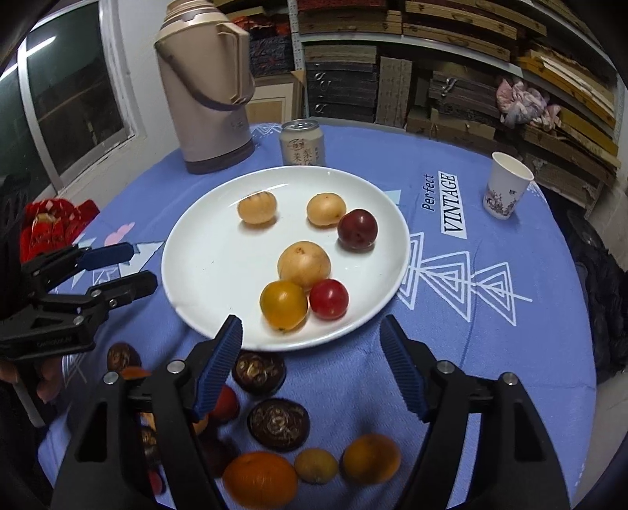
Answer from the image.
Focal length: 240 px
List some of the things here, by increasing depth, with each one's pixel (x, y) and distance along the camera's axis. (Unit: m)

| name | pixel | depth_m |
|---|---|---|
| red tomato | [227, 408] | 0.140 |
| yellow orange fruit | [284, 305] | 0.172 |
| red tomato | [329, 298] | 0.180 |
| small potato | [304, 264] | 0.194 |
| white paper cup | [510, 178] | 0.227 |
| white plate | [214, 267] | 0.244 |
| small potato | [325, 209] | 0.257 |
| small potato | [260, 208] | 0.258 |
| beige drink can | [302, 141] | 0.299 |

